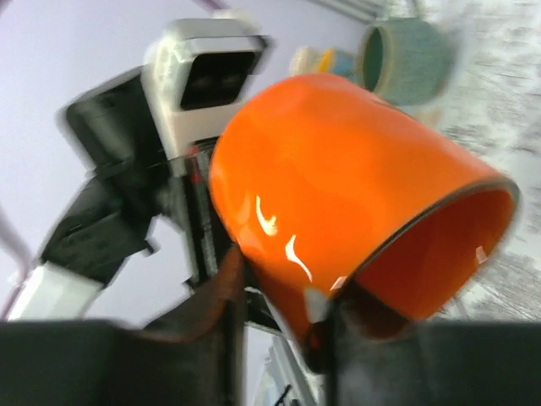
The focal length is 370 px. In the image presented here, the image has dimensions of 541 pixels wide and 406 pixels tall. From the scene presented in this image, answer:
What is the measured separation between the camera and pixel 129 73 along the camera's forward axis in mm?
242

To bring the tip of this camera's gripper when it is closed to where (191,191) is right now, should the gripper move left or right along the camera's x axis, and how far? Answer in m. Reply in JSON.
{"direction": "left", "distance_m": 0.050}

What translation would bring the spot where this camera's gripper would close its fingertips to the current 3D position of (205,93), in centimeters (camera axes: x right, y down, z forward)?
(-4.2, -8.0, 5.4)

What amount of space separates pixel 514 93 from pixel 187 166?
333 millimetres

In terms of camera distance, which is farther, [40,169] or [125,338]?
[40,169]

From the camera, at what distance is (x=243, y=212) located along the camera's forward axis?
0.125m

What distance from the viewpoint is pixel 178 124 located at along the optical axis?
209 millimetres

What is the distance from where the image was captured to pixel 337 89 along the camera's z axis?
13.2cm

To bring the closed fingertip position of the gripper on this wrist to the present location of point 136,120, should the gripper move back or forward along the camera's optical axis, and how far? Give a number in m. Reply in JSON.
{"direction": "forward", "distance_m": 0.095}

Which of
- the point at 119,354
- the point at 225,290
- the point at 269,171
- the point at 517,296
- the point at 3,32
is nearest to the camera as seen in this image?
the point at 119,354

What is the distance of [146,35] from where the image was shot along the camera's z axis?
676 mm

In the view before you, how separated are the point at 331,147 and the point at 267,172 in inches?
0.91

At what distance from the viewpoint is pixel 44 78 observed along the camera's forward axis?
0.663m

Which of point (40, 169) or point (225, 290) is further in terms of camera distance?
point (40, 169)

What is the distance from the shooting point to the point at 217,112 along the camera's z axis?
0.219 metres

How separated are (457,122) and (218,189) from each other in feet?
1.242

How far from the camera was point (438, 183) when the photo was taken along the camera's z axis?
0.094m

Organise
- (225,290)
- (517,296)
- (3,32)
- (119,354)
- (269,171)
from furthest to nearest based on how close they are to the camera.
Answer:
(3,32)
(517,296)
(269,171)
(225,290)
(119,354)

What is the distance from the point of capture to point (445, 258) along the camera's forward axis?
0.472 feet

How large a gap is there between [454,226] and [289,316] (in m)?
0.077

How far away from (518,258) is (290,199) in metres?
0.284

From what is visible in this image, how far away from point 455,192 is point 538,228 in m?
0.265

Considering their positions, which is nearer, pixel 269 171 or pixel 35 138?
pixel 269 171

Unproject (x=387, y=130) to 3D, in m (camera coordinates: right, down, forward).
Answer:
(0.036, -0.022, 0.111)

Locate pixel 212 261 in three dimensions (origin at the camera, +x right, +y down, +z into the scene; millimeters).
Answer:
(-33, 33, 209)

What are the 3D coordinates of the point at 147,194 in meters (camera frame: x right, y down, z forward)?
(-0.093, -0.007, 0.281)

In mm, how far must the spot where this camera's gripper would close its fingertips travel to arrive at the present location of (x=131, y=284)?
725
